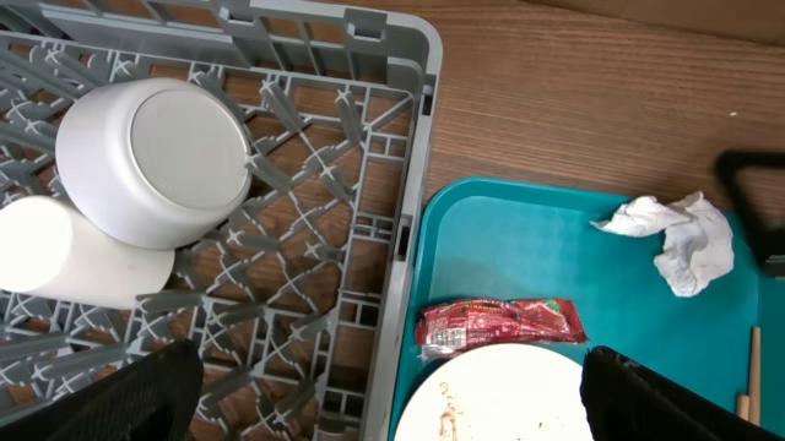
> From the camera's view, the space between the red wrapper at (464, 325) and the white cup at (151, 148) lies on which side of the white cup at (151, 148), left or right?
right
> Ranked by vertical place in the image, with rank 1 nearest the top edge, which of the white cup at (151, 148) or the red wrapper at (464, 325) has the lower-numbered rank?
the white cup
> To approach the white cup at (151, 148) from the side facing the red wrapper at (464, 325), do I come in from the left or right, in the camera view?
right
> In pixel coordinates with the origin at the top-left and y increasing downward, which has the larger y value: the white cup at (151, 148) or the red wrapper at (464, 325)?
the red wrapper
